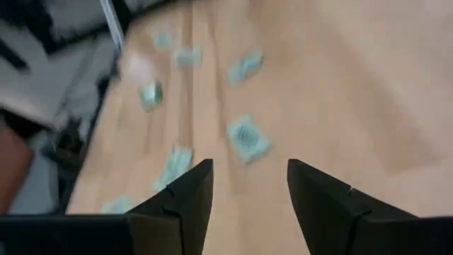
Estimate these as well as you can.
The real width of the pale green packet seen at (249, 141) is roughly 4 centimeters.
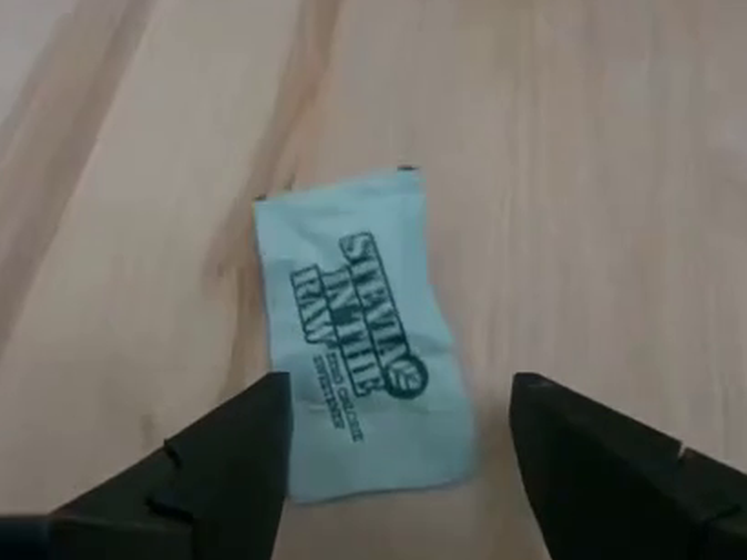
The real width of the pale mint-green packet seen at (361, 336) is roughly 3 centimeters.
